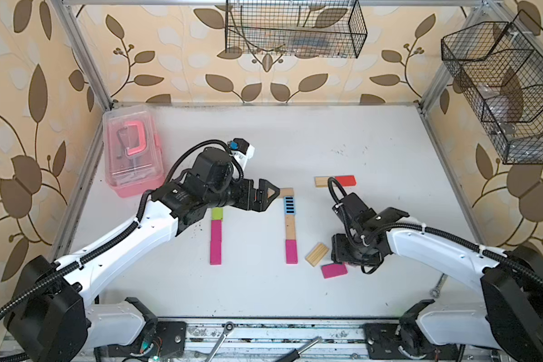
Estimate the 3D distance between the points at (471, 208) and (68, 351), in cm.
109.1
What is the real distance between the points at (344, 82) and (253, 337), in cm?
85.0
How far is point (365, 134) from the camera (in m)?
1.13
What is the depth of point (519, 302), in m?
0.42
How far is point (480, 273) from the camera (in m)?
0.46
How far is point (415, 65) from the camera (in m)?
1.12
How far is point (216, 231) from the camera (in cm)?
91.7
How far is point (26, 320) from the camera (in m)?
0.44
